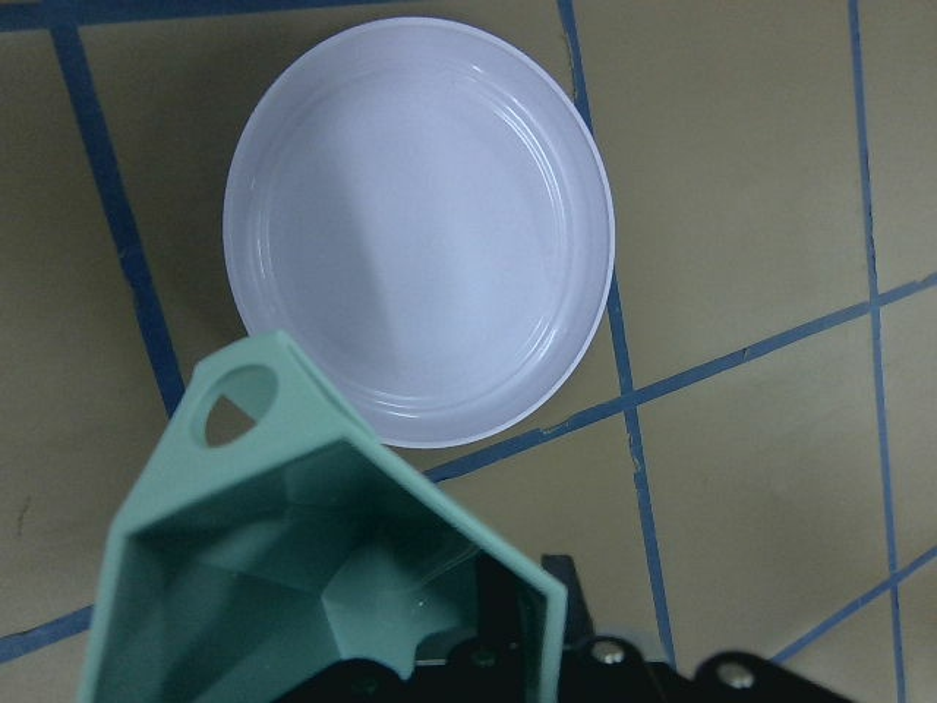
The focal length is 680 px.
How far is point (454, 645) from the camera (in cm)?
11.6
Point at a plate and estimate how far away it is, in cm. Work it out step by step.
Location: (419, 226)
Edges: (265, 92), (583, 354)
Apparent span = √((583 − 265)² + (354 − 92)²) = 412 px
Physical span ≈ 19.9 cm
Distance from the camera = focal length × physical span ÷ apparent span = 680 × 19.9 ÷ 412 = 32.8 cm
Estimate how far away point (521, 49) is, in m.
0.355
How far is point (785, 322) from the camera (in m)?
0.474
